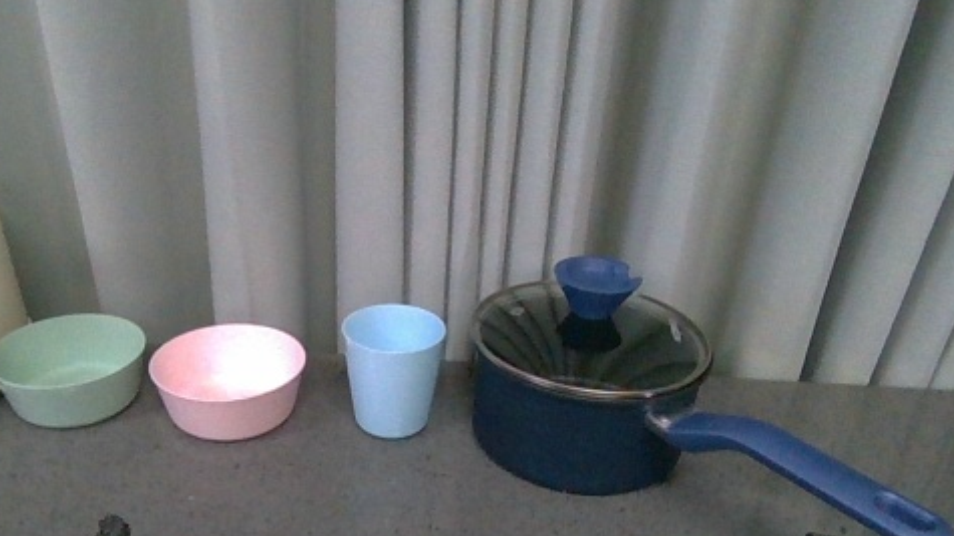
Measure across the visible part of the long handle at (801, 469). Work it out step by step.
Real size ≈ 16.2 cm
Opposite edges: (678, 415), (952, 535)
Size in the image = √((952 − 678)² + (535 − 415)²) = 299 px
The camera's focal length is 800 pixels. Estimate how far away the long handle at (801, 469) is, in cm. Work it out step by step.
Depth = focal length × real size ÷ size in the image = 800 × 16.2 ÷ 299 = 43.3 cm
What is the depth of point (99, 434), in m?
0.595
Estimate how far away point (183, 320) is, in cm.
74.4
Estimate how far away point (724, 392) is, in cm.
66.8
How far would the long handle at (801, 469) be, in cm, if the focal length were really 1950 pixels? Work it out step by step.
Depth = focal length × real size ÷ size in the image = 1950 × 16.2 ÷ 299 = 105.7 cm
